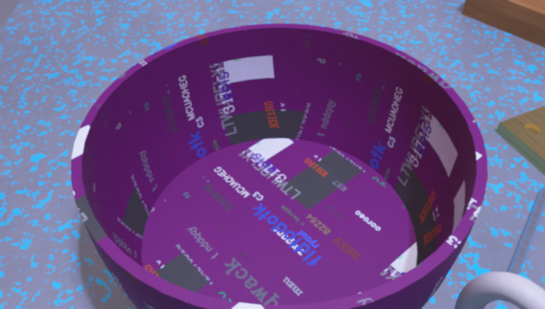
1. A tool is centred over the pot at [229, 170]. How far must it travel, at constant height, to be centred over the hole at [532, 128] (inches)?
7.0
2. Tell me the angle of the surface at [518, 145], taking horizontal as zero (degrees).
90
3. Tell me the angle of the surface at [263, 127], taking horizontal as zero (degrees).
71
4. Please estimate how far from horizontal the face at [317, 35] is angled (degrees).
90
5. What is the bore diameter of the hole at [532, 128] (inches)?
0.4
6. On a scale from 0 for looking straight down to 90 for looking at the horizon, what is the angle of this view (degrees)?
45
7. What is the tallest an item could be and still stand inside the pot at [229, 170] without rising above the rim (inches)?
2.9
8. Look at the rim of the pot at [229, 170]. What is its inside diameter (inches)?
6.6
